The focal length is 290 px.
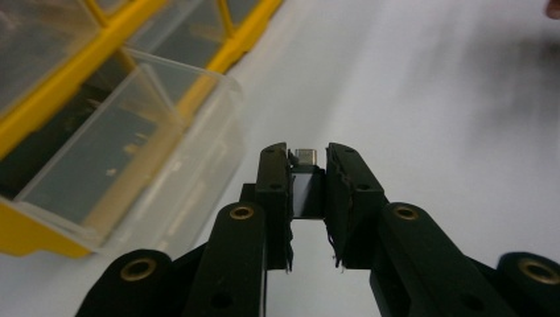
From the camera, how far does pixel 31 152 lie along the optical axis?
0.172 meters

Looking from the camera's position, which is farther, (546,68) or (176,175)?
(546,68)

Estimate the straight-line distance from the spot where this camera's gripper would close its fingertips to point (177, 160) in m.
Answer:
0.071

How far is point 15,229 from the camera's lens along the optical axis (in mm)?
166

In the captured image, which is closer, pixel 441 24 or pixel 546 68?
pixel 546 68

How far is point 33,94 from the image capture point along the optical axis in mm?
161

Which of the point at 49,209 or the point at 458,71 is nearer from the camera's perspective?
the point at 49,209

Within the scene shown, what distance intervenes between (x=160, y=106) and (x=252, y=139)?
8.8 cm

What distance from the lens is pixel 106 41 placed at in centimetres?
18.7

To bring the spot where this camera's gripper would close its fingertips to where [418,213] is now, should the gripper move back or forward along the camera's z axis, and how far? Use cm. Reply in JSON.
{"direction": "back", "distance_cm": 4.2}

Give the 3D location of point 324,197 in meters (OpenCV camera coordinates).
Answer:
(0.015, 0.013, 0.095)

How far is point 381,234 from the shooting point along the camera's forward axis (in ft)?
0.231

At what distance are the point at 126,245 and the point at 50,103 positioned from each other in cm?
10.5

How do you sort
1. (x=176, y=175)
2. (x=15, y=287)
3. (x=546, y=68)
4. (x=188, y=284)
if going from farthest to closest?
(x=546, y=68) → (x=15, y=287) → (x=176, y=175) → (x=188, y=284)

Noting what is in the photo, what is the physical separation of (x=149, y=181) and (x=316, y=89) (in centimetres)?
18.6

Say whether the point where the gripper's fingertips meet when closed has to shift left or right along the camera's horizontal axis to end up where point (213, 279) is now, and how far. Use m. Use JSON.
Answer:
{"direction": "left", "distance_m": 0.022}

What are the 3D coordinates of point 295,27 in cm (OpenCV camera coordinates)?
(1.9, -16.5, 35.7)

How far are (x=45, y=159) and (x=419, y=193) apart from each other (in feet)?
0.879

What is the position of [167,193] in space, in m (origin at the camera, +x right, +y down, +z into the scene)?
(-0.057, 0.018, 0.145)

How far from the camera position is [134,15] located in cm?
19.9

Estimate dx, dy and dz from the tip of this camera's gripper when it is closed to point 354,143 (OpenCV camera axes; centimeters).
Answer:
(5.9, -2.2, 15.0)

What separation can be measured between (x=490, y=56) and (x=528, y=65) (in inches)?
1.38

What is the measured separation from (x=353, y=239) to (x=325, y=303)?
0.147 metres

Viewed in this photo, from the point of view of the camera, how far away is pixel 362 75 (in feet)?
1.000

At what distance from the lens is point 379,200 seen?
7.4 cm

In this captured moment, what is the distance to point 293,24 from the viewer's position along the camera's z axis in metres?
0.361

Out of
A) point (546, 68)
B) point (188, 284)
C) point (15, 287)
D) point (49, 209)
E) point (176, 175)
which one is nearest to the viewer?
point (188, 284)
